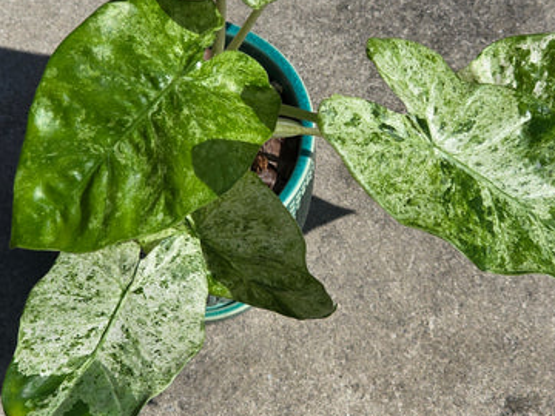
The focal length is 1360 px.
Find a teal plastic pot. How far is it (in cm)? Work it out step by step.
Position in the image: (306, 150)
Endpoints: (247, 307), (287, 60)
Apparent span = sqrt((287 - 247)^2 + (307 - 60)^2) = 250 px
Real span: about 12.6 cm
Depth = focal length * real span / apparent span = 1360 * 12.6 / 250 = 68.5 cm
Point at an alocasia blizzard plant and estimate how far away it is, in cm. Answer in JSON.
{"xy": [213, 105], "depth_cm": 56.0}
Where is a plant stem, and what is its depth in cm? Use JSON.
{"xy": [221, 0], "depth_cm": 63.5}
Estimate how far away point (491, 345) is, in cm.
72.0
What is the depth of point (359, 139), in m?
0.554
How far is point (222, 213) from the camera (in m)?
0.598
